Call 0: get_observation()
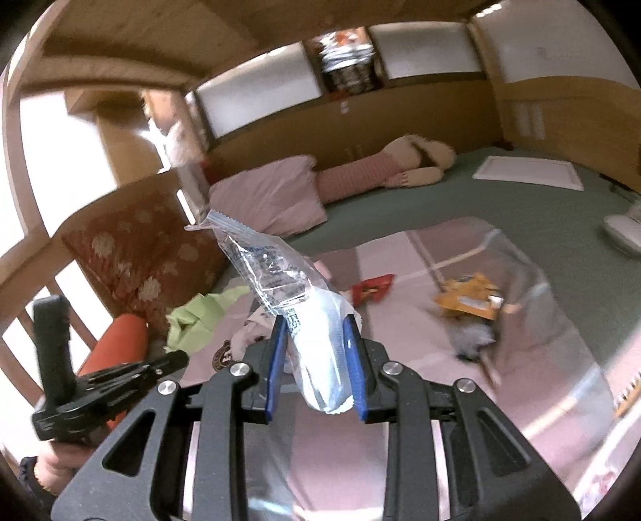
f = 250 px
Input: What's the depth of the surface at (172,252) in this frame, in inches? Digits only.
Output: 25.6
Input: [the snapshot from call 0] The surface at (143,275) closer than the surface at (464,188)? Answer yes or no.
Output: Yes.
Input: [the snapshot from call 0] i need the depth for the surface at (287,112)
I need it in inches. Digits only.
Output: 49.1
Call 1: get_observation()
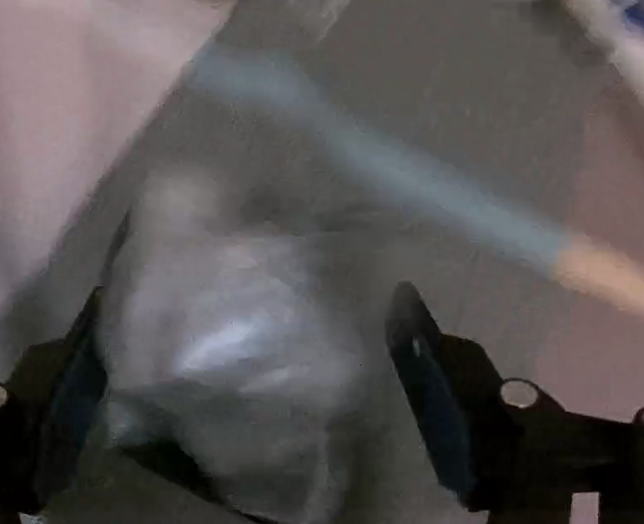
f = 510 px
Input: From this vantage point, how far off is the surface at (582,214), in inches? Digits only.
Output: 6.7
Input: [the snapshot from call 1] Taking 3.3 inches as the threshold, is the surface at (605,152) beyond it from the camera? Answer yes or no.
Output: Yes.
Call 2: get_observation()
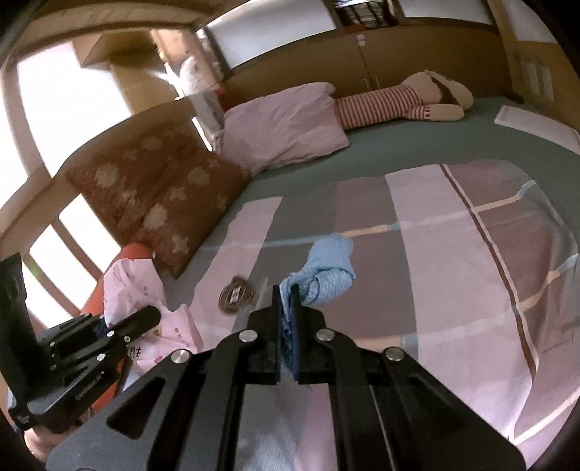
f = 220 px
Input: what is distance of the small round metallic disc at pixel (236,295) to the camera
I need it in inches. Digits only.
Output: 15.1
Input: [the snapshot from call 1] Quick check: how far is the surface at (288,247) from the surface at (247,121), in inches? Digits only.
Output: 1.8
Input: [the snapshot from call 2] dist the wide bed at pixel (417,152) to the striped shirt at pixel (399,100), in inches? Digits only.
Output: 15.6
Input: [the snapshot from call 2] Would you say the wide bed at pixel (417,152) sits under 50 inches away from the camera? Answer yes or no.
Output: Yes.
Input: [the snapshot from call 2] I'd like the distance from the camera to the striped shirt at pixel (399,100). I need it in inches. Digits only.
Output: 28.2
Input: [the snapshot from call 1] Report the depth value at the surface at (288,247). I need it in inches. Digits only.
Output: 5.9
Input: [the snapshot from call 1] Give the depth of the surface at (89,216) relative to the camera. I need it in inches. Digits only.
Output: 5.6
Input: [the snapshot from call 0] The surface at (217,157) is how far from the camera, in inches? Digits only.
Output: 52.5
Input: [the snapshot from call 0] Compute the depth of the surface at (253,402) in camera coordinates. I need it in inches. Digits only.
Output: 2.5
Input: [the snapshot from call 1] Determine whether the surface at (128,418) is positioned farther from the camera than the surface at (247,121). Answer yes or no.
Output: No.
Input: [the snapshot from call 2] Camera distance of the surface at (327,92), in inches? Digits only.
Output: 31.8
